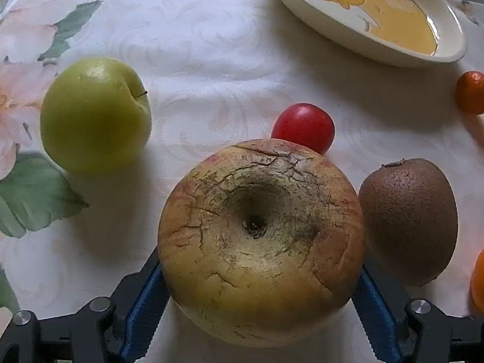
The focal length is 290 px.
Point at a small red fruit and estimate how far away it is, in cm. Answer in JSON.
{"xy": [304, 124], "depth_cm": 13.8}
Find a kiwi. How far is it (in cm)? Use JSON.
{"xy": [407, 199], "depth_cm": 11.6}
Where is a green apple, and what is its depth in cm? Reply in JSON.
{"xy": [96, 112], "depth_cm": 9.8}
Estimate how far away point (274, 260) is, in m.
0.07
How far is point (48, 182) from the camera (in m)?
0.12
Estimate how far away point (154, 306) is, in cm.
8.5
